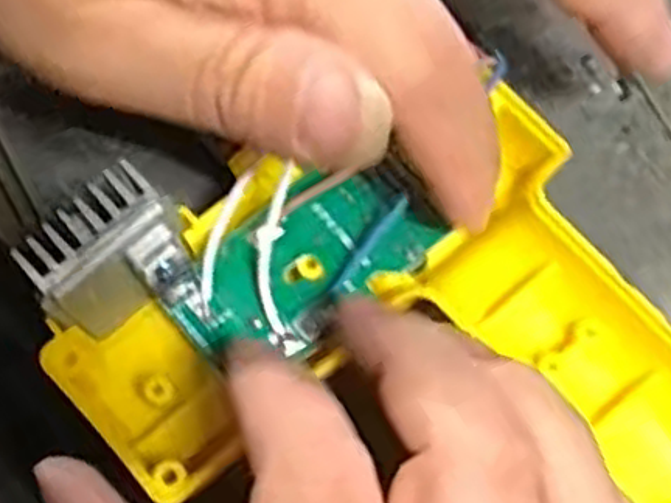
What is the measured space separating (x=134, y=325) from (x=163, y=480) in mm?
43

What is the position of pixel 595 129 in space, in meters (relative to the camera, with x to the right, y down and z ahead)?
(0.062, -0.029, 0.240)

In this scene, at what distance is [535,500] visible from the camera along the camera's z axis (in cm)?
16.3

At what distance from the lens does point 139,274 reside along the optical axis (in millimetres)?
199

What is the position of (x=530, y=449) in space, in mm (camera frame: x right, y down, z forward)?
(33, 34, 166)

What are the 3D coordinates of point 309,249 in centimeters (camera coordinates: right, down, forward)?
(-0.6, 0.0, 22.1)

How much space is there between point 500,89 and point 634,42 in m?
0.033

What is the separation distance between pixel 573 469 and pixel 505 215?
0.235ft

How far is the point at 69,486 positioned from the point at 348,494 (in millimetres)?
63

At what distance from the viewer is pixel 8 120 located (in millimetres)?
243

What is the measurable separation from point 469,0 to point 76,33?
0.386 ft

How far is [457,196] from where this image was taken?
0.652 feet

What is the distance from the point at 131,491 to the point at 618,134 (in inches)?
5.61

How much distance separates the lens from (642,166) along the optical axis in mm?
240

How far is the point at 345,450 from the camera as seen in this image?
165 mm

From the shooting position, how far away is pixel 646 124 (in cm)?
24.0

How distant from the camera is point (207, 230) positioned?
0.212 meters

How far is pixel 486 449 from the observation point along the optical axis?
0.529ft
